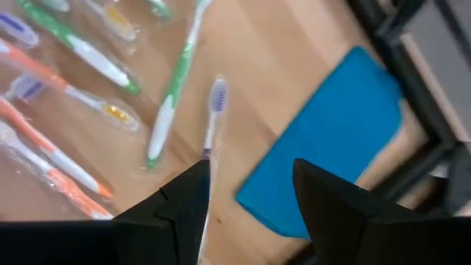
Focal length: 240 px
How far left or right should I steer the arm to line up with the purple-handled toothbrush near (218, 96)? A rough figure will do. 1 in to the left
so is the white-and-orange toothbrush near (13, 56) left of the tool tip or what yes
If the gripper moves 10 in in the direction it points, is it still short of the purple-handled toothbrush near (218, 96), or not? no
How far past the fingertips, in the pointing direction, is the white-and-orange toothbrush near (13, 56)? A rough figure will do. 4 in
